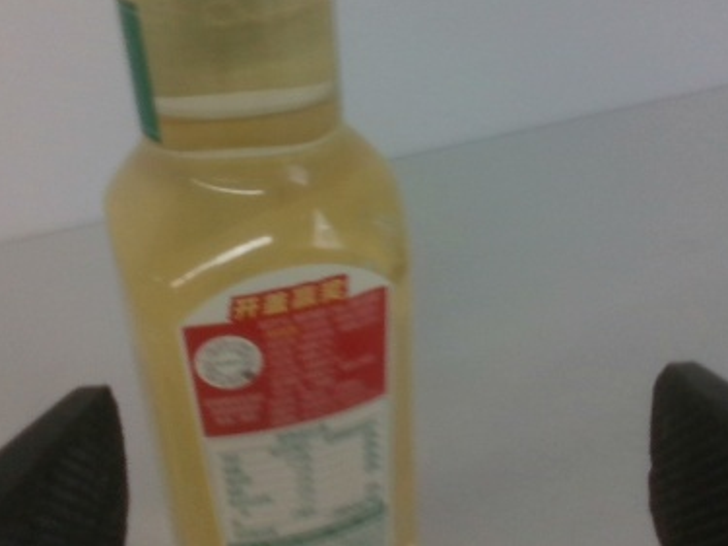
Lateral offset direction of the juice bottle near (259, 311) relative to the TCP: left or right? left
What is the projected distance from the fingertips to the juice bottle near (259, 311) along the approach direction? ~5.1 centimeters
